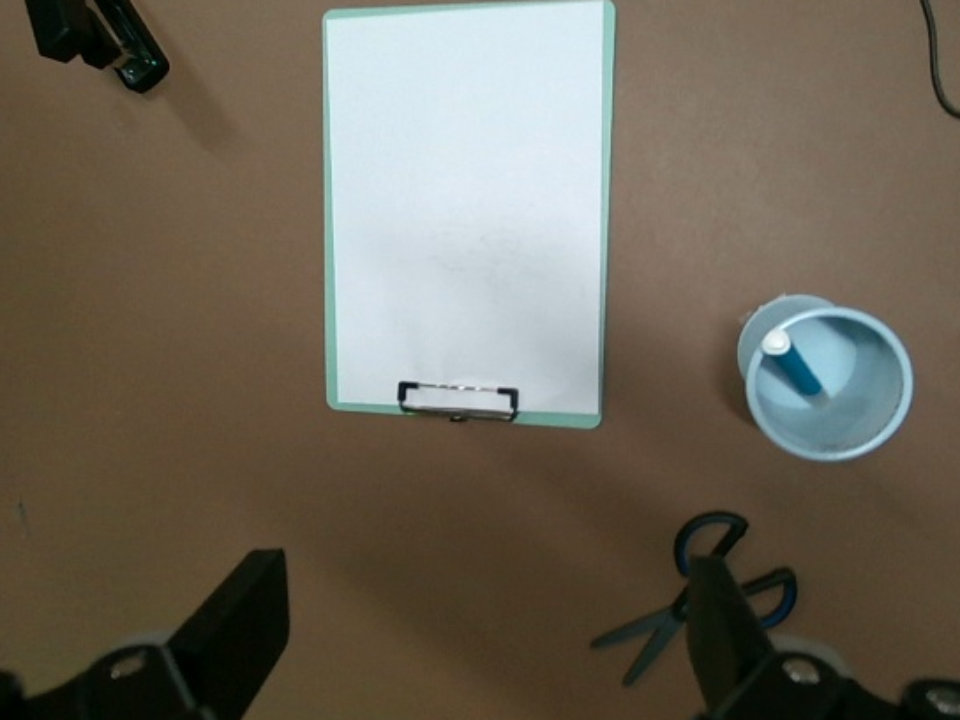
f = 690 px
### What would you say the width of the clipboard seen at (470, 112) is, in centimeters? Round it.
Approximately 22 centimeters.

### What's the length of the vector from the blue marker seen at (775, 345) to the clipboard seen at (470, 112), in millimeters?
Best guess: 280 millimeters.

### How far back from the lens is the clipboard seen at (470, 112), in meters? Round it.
Depth: 0.50 meters.

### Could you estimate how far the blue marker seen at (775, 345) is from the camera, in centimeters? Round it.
Its depth is about 37 centimeters.

